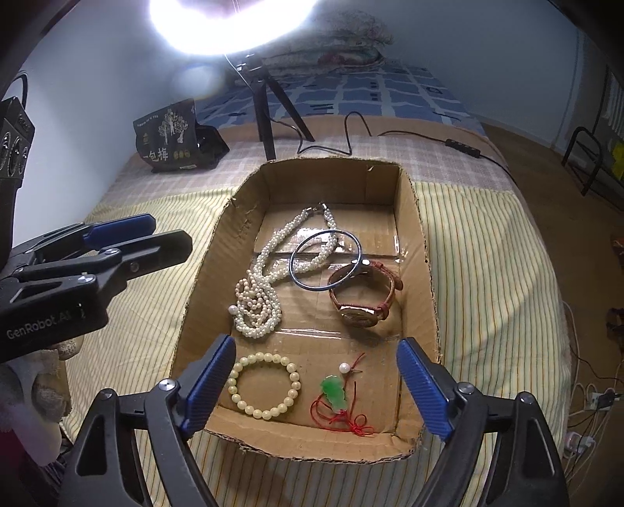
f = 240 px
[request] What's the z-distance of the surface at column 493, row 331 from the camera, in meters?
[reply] roughly 0.177 meters
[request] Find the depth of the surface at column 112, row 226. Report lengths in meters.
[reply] roughly 0.124 meters
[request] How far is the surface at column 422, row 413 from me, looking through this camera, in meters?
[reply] roughly 0.078 meters
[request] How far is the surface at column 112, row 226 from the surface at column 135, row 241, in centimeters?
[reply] roughly 6.7 centimeters
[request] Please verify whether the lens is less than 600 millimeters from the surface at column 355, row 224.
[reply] yes
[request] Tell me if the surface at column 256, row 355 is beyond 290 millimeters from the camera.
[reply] no
